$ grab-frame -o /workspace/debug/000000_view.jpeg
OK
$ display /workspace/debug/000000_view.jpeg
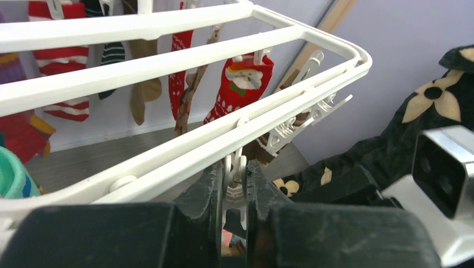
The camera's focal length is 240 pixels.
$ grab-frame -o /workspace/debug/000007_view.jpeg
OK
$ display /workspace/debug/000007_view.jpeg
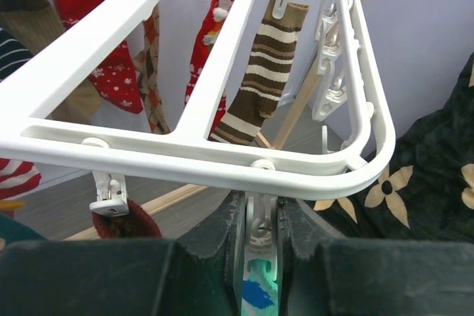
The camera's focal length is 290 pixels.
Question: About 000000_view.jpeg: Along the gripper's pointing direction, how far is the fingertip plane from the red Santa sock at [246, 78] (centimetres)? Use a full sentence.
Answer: The approach depth from the fingertips to the red Santa sock at [246, 78] is about 22.3 cm.

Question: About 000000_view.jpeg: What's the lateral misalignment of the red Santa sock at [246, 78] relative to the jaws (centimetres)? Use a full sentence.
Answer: The off-center distance of the red Santa sock at [246, 78] from the gripper centerline is 1.7 cm right.

